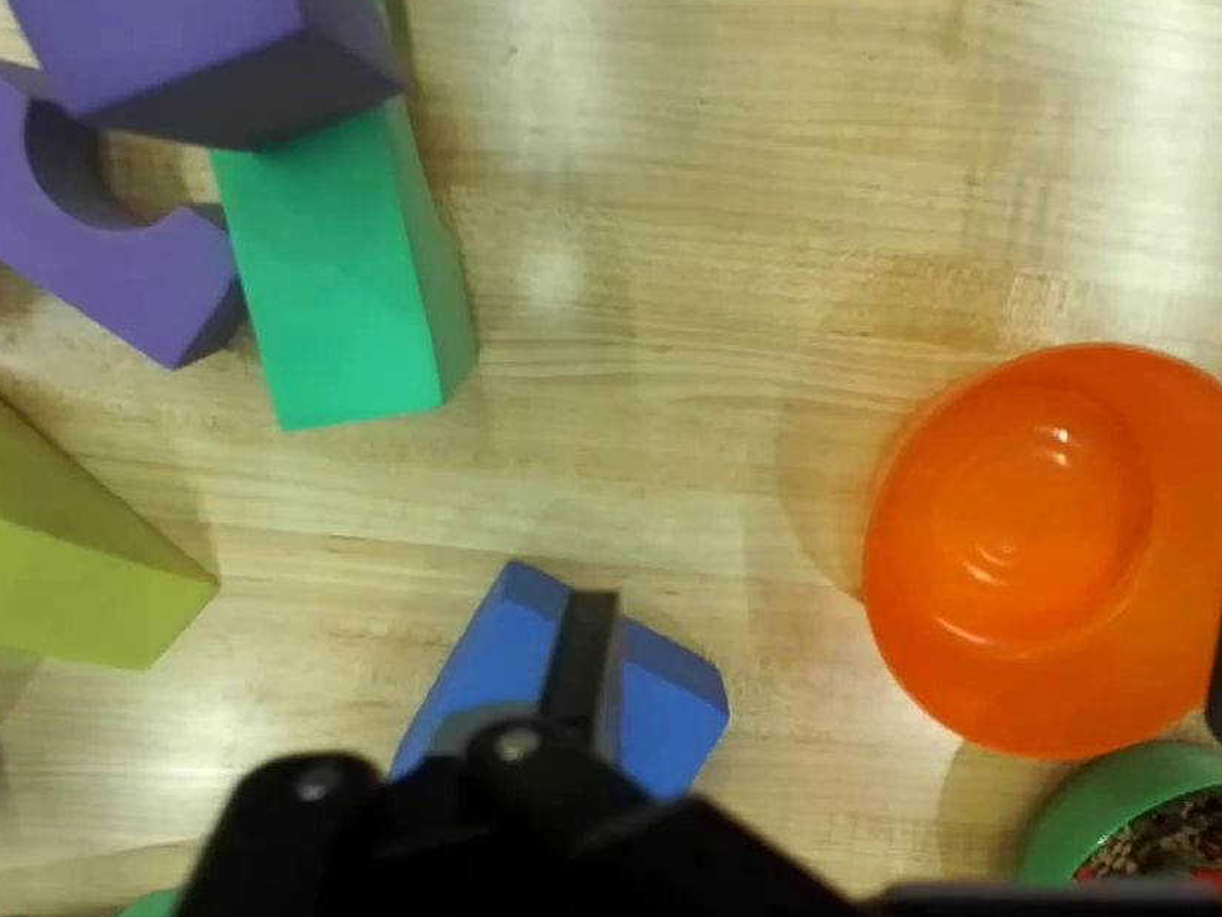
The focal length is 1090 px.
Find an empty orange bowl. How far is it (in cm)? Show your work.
Position in the image: (1074, 542)
Endpoints: (1003, 364), (1149, 737)
Apparent span = √((1149 − 1003)² + (737 − 364)²) = 401 px
Real span ≈ 11.8 cm
Depth = focal length × real span / apparent span = 1090 × 11.8 / 401 = 32.1 cm
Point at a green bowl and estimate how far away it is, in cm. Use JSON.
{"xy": [1110, 803], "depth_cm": 33.5}
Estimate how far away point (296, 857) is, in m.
0.095
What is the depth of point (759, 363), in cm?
32.5
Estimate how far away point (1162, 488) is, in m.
0.338
